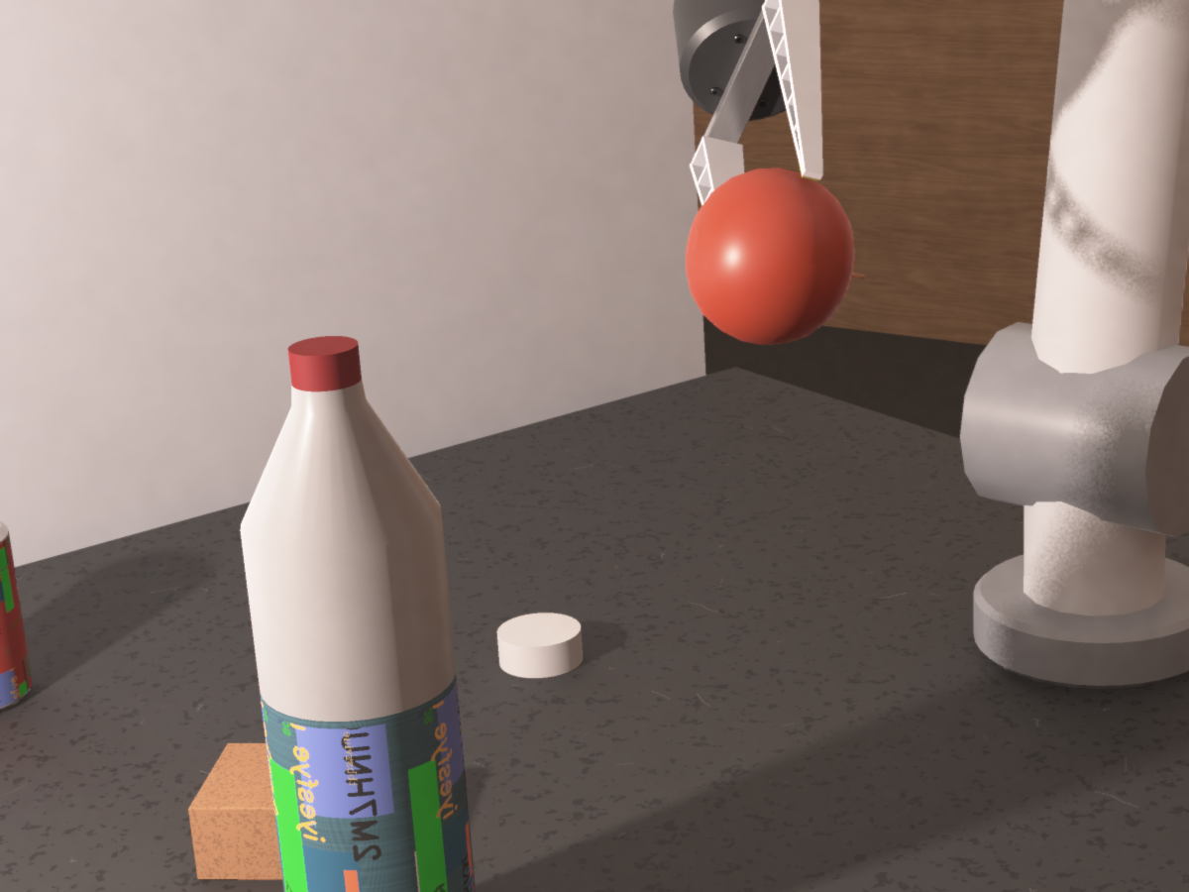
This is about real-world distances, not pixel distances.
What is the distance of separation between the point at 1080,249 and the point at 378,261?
0.685m

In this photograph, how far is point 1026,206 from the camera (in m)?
4.709

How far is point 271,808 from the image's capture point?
3.691ft

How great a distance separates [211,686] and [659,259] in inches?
28.04

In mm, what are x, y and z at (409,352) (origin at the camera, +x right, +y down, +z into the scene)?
(-151, -77, 1811)

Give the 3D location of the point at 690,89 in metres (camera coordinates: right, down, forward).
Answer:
(0.049, -0.181, 1.124)

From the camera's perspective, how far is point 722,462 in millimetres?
1706

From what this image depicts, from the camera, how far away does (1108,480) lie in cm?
125.3

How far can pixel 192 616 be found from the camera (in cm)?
147.9

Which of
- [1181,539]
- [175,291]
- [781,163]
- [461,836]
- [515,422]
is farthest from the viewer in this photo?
[781,163]

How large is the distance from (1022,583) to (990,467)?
0.308ft

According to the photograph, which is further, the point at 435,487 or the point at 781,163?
the point at 781,163

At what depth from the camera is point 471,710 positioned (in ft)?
4.318

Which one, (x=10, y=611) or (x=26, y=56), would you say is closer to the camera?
(x=10, y=611)

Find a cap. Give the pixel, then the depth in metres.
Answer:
(540,645), 1.347 metres

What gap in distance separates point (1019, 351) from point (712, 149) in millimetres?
270

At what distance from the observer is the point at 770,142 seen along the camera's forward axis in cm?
502.0

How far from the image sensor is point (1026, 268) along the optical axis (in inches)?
187.09
